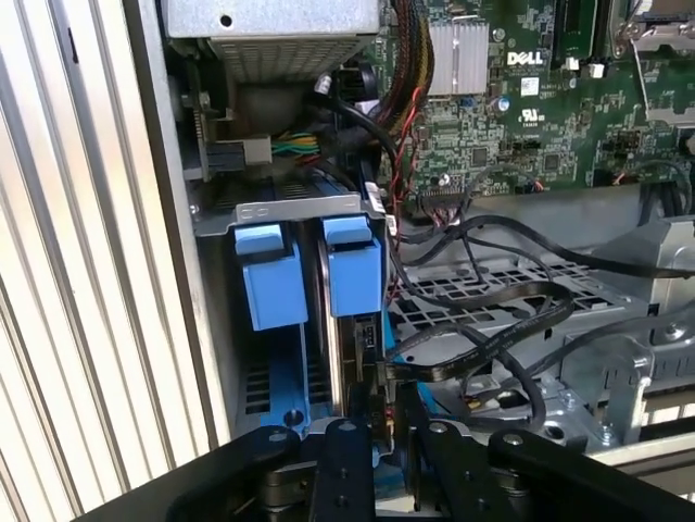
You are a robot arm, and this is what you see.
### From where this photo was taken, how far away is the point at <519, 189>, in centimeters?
Looks like 31.6 cm.

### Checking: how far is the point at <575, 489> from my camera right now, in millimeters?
86 mm.

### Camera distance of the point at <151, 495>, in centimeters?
It's roughly 8.1 cm from the lens.

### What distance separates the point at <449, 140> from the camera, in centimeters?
29.6 cm, roughly.

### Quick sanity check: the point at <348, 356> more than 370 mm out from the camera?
No.

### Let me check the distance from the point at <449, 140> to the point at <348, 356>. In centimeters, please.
The distance is about 18.3 cm.

